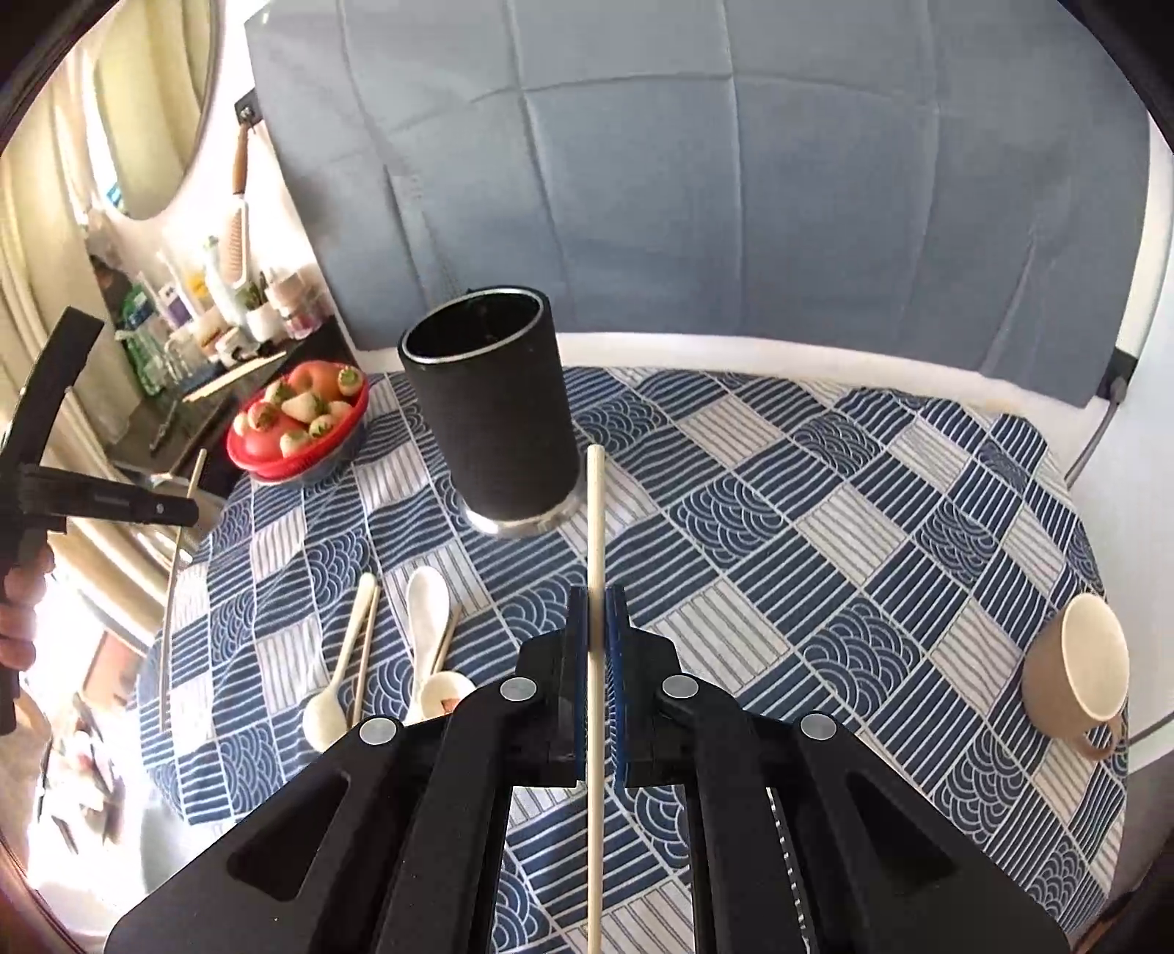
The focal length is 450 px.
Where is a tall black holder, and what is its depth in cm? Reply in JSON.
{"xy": [483, 365], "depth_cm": 25.1}
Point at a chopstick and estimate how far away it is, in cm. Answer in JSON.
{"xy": [202, 459], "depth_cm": 41.0}
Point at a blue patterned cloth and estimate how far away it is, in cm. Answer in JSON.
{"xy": [866, 558], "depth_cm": 29.3}
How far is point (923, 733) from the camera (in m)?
0.20
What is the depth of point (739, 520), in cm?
33.6
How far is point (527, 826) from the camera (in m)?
0.21
